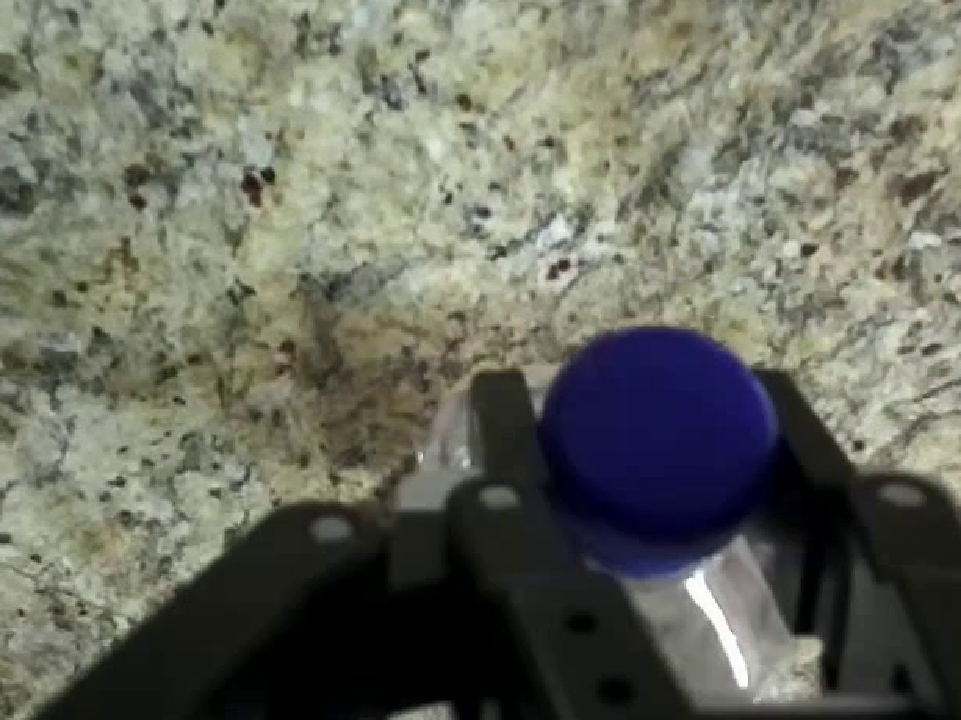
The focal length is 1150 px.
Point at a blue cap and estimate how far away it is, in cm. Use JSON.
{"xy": [658, 428], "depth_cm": 13.8}
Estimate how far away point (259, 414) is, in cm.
30.4
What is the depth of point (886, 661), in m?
0.109
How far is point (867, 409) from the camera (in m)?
0.308
